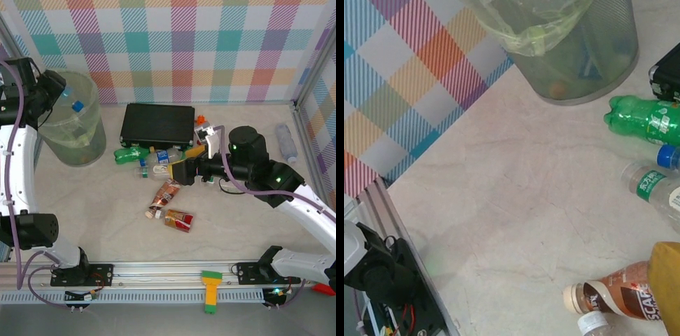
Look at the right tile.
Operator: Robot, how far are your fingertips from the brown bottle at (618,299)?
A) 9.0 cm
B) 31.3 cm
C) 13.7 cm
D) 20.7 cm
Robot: B
